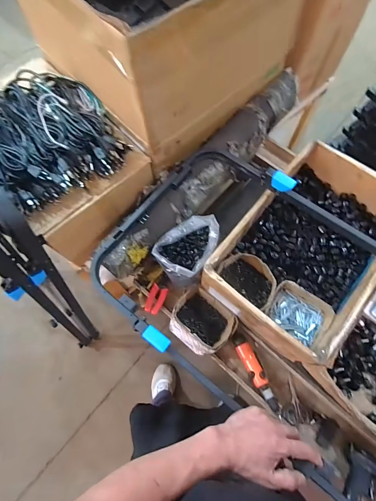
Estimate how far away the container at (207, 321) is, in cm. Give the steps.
Edges: (176, 302), (225, 342)
True span parallel to the image plane ~ 18.1 cm
Span in pixels = sqrt((225 - 176)**2 + (342 - 302)**2) = 63 px
Focal length ~ 280 px
Distance from the camera = focal length * true span / span in pixels = 280 * 18.1 / 63 = 80.4 cm
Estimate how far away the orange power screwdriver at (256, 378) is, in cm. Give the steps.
Edges: (235, 335), (278, 415)
True span parallel to the image plane ~ 25.4 cm
Span in pixels = sqrt((278 - 235)**2 + (415 - 335)**2) = 91 px
Distance from the camera = focal length * true span / span in pixels = 280 * 25.4 / 91 = 78.2 cm
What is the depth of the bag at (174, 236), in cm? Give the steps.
Edges: (160, 265), (218, 224)
True span parallel to the image plane ~ 20.6 cm
Span in pixels = sqrt((218 - 160)**2 + (265 - 224)**2) = 71 px
Distance from the camera = focal length * true span / span in pixels = 280 * 20.6 / 71 = 81.2 cm
